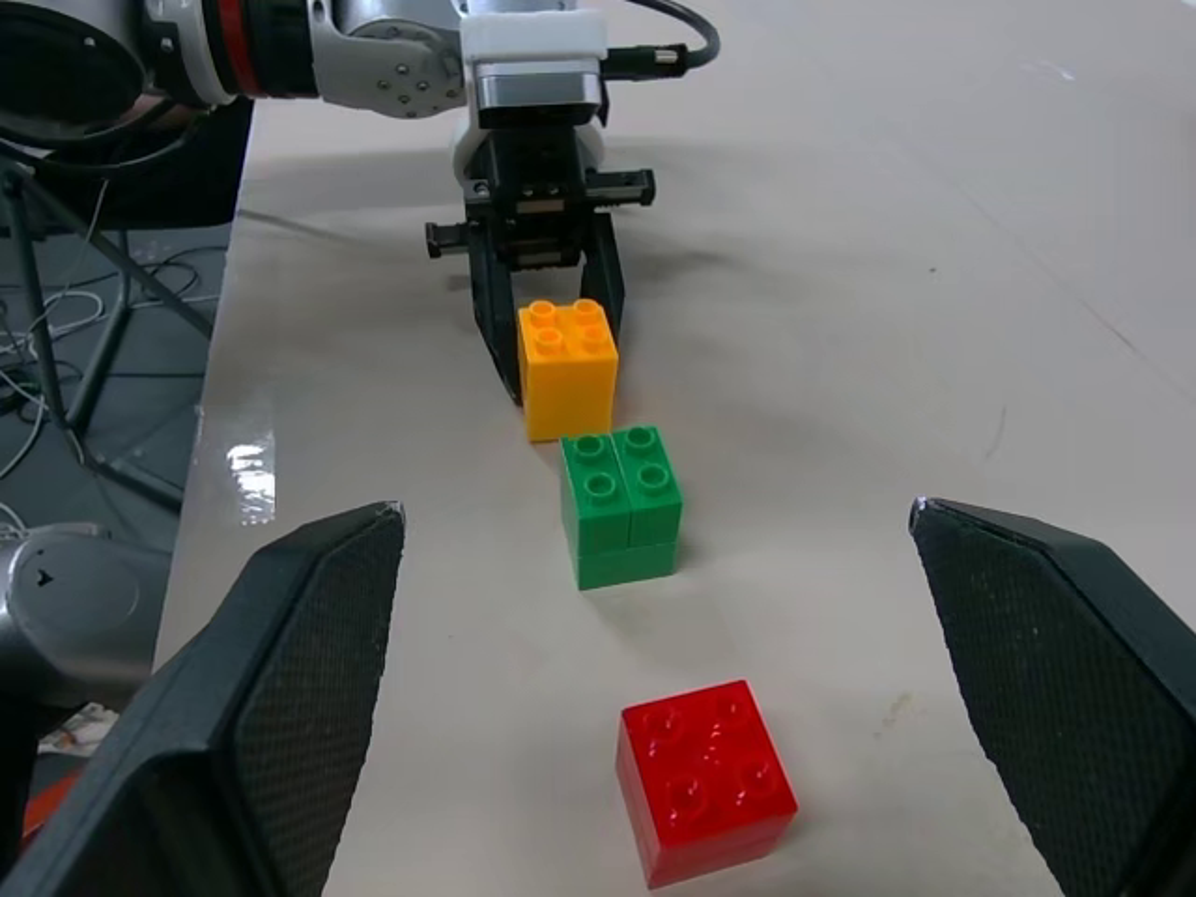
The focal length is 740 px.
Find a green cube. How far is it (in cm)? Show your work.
Position in the image: (654, 490)
Opposite edges: (642, 426), (659, 544)
Size in the image = √((659 − 642)² + (544 − 426)²) = 119 px
Physical size ≈ 3.7 cm
Depth = focal length × physical size ÷ size in the image = 740 × 3.7 ÷ 119 = 23.0 cm
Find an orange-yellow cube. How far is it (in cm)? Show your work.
Position in the image: (567, 344)
Opposite edges: (520, 371), (617, 367)
Size in the image = √((617 − 520)² + (371 − 367)²) = 97 px
Physical size ≈ 3.3 cm
Depth = focal length × physical size ÷ size in the image = 740 × 3.3 ÷ 97 = 25.2 cm
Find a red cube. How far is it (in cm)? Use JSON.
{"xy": [712, 804], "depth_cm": 15.9}
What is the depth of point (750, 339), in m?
0.314
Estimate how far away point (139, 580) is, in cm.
37.9
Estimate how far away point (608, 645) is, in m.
0.220
